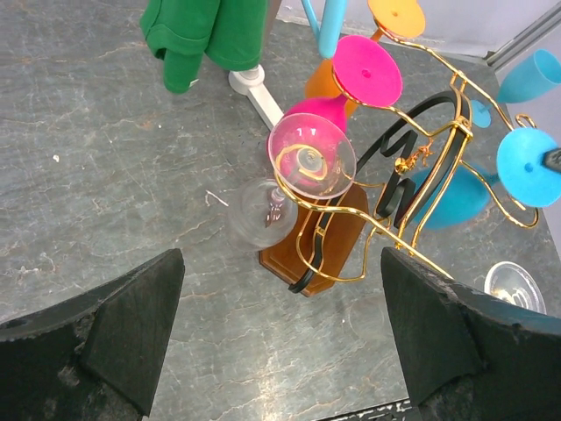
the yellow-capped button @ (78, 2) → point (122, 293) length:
No yellow-capped button in this image
rack pixel:
(320, 247)
